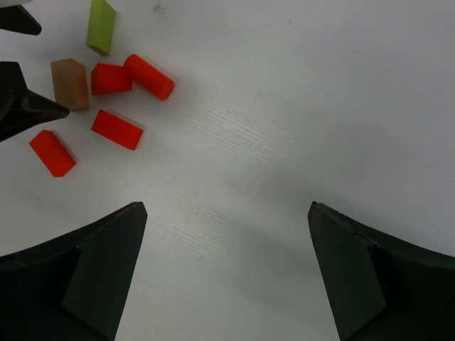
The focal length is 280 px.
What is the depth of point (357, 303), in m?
0.092
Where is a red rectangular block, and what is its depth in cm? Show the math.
Position in the image: (109, 78)
Endpoints: (91, 79), (131, 79)
Size in the image = 131 - 91 = 40 px
Real size ≈ 4.2 cm
Depth = focal length × real size / size in the image = 280 × 4.2 / 40 = 29.4 cm
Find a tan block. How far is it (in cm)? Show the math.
Position in the image: (68, 71)
Endpoints: (67, 59), (73, 111)
Size in the image = √((73 - 67)² + (111 - 59)²) = 52 px
Real size ≈ 5.3 cm
Depth = focal length × real size / size in the image = 280 × 5.3 / 52 = 28.5 cm
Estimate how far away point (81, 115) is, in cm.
31.5
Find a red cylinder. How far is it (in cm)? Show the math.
Position in the image: (147, 76)
Endpoints: (126, 61), (170, 93)
Size in the image = √((170 - 126)² + (93 - 61)²) = 54 px
Real size ≈ 5.4 cm
Depth = focal length × real size / size in the image = 280 × 5.4 / 54 = 28.0 cm
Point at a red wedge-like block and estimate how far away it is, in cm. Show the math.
Position in the image: (109, 126)
Endpoints: (95, 118), (138, 141)
Size in the image = √((138 - 95)² + (141 - 118)²) = 49 px
Real size ≈ 5.3 cm
Depth = focal length × real size / size in the image = 280 × 5.3 / 49 = 30.3 cm
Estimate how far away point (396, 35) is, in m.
0.270
